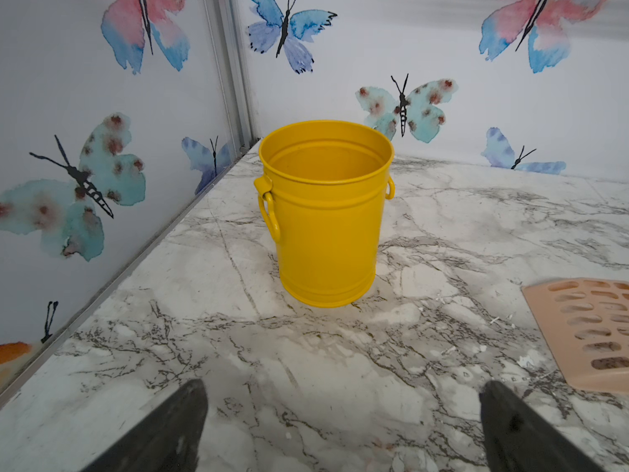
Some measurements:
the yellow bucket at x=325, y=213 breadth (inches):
3
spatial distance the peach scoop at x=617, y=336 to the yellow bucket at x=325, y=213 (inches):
9
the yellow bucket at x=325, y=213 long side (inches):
6
